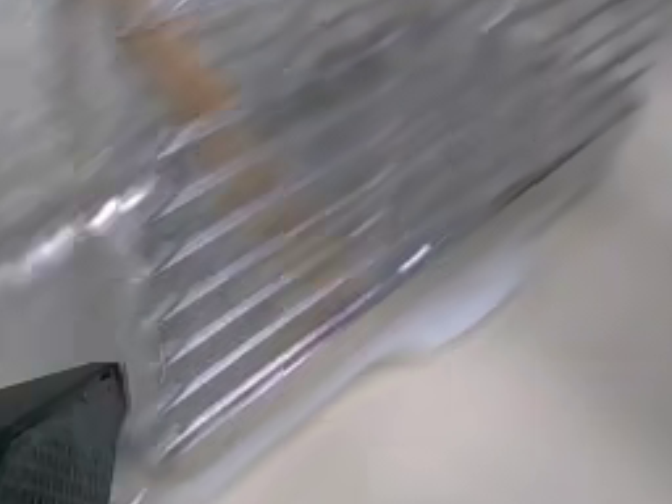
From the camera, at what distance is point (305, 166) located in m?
0.203

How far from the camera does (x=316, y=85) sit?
0.636 ft

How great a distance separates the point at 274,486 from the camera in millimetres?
225

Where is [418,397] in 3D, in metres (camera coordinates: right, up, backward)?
(0.020, -0.036, -0.250)

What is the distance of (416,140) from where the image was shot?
22.9 centimetres

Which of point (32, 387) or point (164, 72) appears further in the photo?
point (164, 72)

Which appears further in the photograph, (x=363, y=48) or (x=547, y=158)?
(x=547, y=158)

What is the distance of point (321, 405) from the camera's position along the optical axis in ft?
0.784

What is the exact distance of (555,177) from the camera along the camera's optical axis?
29.7 centimetres

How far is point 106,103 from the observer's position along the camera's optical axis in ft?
0.510

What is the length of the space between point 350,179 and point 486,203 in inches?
2.52

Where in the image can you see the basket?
(290, 30)

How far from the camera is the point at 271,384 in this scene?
8.78 inches

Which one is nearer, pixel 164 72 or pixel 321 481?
pixel 164 72

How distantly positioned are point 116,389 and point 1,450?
0.030 meters

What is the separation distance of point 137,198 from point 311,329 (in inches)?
2.65

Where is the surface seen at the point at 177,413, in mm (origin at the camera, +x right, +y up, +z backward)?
(-31, -32, -201)
